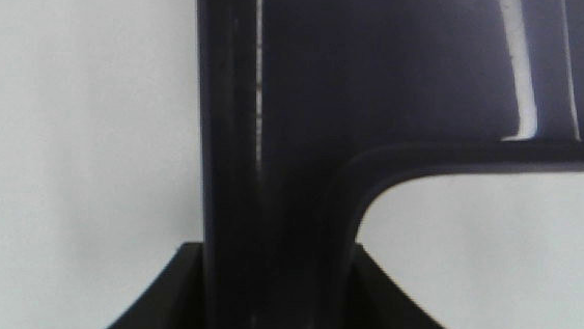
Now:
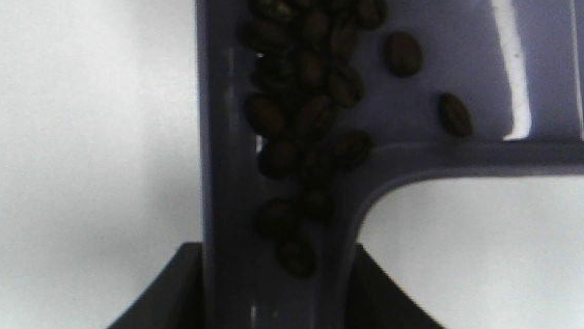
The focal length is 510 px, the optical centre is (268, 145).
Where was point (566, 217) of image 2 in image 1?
[481, 216]
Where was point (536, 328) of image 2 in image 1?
[468, 302]
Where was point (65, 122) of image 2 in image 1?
[123, 154]
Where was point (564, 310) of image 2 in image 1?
[488, 288]
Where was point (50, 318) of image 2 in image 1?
[106, 300]
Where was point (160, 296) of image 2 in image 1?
on the gripper
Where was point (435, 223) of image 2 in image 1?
[386, 222]
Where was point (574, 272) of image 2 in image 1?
[491, 257]
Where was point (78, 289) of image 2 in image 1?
[128, 277]
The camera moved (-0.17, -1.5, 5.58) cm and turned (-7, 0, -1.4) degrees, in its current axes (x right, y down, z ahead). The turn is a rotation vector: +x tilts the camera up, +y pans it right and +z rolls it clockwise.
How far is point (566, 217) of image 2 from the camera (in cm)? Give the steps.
In image 1: (481, 216)
Lens distortion: small
Without the rotation = (481, 216) rotated by (7, 0, 1.4) degrees = (478, 158)
Shift in x = 478 − 566 = -88 px
Pixels from centre = 478 − 268 = 210 px
Depth = (focal length × move right − pixels from centre × move ahead) / shift = (510 × (-0.17) − 210 × 5.58) / (-88) = (-86.7 − 1171.8) / (-88) = -1258.5 / (-88) = 14.3 cm
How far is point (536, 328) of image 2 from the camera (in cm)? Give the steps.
In image 1: (468, 302)
Lens distortion: small
Without the rotation = (468, 302) rotated by (7, 0, 1.4) degrees = (459, 241)
Shift in y = 241 − 328 = -87 px
Pixels from centre = 241 − 145 = 96 px
Depth = (focal length × move down − pixels from centre × move ahead) / shift = (510 × (-1.5) − 96 × 5.58) / (-87) = (-765 − 535.68) / (-87) = -1300.68 / (-87) = 15.0 cm
